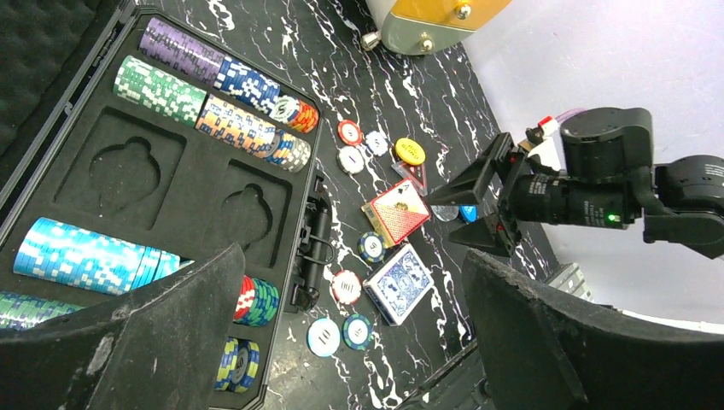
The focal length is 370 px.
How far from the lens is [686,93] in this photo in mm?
590

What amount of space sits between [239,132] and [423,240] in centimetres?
31.0

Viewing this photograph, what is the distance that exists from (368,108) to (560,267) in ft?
1.74

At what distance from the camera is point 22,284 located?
0.24 m

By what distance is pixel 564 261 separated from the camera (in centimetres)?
77.5

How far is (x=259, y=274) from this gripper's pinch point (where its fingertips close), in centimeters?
20.3

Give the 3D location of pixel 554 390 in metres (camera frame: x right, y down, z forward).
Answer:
(0.043, 0.039, 0.078)

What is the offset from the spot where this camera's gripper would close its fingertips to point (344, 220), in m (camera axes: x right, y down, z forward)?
(-0.011, -0.002, 0.318)

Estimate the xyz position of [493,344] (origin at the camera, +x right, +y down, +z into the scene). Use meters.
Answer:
(0.043, 0.042, 0.114)

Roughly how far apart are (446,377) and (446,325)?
0.07 meters

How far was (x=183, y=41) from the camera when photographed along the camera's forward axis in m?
0.34

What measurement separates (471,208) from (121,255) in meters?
0.51

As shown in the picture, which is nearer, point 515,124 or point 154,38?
point 154,38

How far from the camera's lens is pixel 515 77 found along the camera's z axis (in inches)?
30.63

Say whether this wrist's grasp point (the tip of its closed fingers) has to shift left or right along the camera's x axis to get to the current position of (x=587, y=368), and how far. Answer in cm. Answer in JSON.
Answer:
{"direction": "right", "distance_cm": 4.5}

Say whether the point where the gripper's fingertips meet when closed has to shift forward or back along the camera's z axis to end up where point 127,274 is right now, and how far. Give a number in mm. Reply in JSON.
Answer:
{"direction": "forward", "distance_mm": 108}

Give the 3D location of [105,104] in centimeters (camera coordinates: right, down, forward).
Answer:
(-20.3, -8.5, 29.7)

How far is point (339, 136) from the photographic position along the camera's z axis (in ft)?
1.65

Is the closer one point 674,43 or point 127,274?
point 127,274

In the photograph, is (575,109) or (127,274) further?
(575,109)

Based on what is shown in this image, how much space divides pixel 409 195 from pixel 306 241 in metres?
0.20

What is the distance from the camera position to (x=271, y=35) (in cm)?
49.0

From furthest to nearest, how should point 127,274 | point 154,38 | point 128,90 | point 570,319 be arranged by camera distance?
1. point 154,38
2. point 128,90
3. point 127,274
4. point 570,319

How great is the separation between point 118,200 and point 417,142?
0.43 m

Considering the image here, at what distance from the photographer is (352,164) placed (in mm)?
495

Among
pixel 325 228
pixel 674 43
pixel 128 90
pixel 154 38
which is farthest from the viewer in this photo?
pixel 674 43

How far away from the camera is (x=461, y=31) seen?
610 mm
